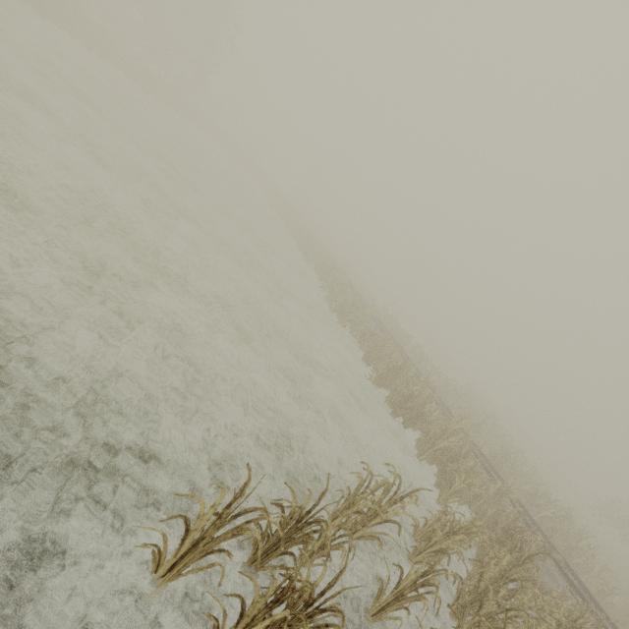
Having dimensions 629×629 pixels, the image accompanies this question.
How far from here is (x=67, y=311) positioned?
5211 millimetres

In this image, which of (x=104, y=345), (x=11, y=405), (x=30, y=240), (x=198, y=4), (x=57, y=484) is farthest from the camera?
(x=198, y=4)

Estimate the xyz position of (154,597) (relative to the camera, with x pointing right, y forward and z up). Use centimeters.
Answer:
(-161, 318, -285)

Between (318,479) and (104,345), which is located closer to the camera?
(104,345)

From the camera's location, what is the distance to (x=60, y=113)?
1159 centimetres

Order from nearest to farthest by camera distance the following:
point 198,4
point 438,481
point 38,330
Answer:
1. point 38,330
2. point 438,481
3. point 198,4

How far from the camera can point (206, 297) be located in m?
9.30

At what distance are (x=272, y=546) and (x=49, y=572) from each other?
2.17 m

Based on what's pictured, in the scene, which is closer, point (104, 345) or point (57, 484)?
point (57, 484)

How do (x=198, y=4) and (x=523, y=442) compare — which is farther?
(x=523, y=442)

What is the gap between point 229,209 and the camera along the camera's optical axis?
20.9 meters

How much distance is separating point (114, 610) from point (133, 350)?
367cm

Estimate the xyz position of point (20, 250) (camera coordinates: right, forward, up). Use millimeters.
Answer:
(-5144, 5496, 1125)

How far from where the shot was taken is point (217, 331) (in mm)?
8211

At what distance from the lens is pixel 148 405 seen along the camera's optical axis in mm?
4930

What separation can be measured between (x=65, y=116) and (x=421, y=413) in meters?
17.6

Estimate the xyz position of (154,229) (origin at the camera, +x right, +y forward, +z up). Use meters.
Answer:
(-5.23, 10.30, 2.79)

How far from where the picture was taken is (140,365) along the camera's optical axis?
5.45 meters

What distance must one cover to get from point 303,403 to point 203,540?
5.61 metres
